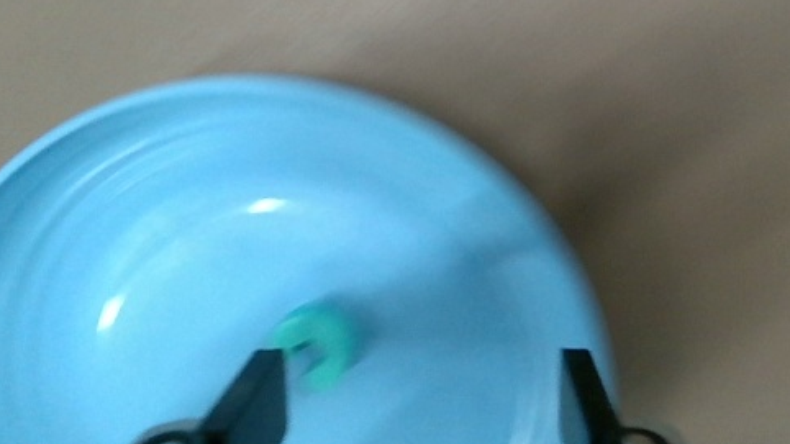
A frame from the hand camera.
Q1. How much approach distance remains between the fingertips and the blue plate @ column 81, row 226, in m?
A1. 0.023

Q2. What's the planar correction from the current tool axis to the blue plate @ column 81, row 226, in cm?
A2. 10.1 left and 3.3 up

